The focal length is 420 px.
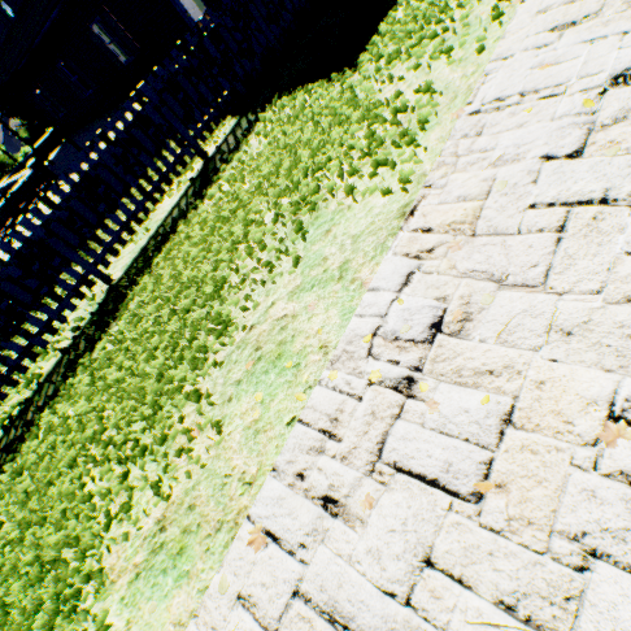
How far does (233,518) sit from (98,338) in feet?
11.9

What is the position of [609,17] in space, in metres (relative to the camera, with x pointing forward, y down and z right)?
(3.15, -2.23, 2.20)

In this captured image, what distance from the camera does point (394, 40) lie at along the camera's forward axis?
5146mm

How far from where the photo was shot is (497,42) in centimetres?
395

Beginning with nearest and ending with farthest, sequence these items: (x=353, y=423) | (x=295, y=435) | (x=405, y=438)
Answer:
(x=405, y=438), (x=353, y=423), (x=295, y=435)

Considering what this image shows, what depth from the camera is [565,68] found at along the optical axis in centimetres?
312

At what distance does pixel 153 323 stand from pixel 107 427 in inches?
47.8

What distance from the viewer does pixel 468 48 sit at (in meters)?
4.19

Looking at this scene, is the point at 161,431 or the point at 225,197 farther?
the point at 225,197

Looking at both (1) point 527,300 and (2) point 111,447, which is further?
(2) point 111,447

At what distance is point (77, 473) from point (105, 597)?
131cm

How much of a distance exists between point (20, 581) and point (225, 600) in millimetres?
2328

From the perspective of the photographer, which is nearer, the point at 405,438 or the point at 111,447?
the point at 405,438

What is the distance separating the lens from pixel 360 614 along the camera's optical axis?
186 cm

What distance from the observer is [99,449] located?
3.82 m

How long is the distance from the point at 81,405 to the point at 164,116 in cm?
460

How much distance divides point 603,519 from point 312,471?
1377 mm

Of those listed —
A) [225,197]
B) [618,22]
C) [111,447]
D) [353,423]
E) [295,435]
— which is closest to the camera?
[353,423]

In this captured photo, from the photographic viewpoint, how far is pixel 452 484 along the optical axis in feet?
6.38

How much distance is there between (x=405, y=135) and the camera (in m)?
3.92

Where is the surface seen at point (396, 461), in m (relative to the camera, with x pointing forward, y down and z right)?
(2.16, 0.75, 0.42)

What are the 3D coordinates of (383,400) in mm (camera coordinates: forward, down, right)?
(2401, 490, 390)

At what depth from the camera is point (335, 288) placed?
10.4 feet
